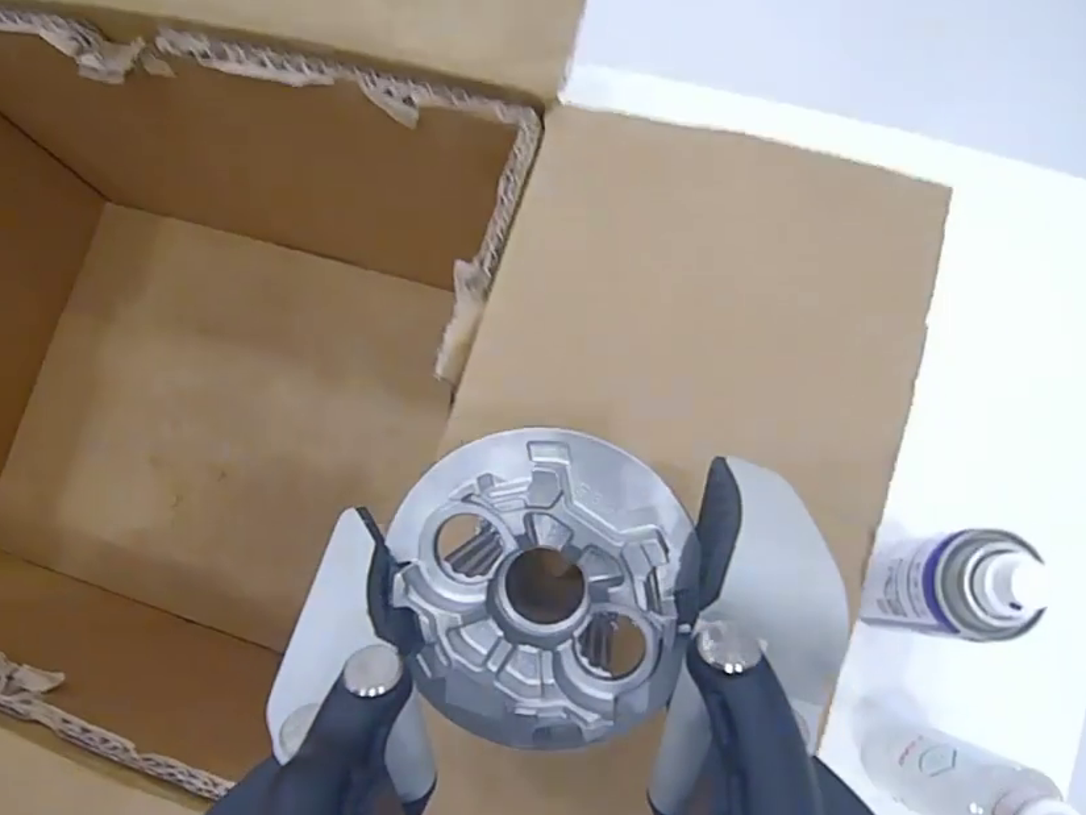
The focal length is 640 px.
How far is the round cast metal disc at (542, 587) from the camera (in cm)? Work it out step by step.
Actual span ≈ 5.6 cm
Opposite edges: (542, 429), (542, 748)
Span in the image = 748 − 429 = 319 px
Depth = focal length × actual span / span in the image = 640 × 5.6 / 319 = 11.2 cm
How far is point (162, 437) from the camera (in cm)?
35.6
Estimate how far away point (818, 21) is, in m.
1.015
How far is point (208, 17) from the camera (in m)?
0.207
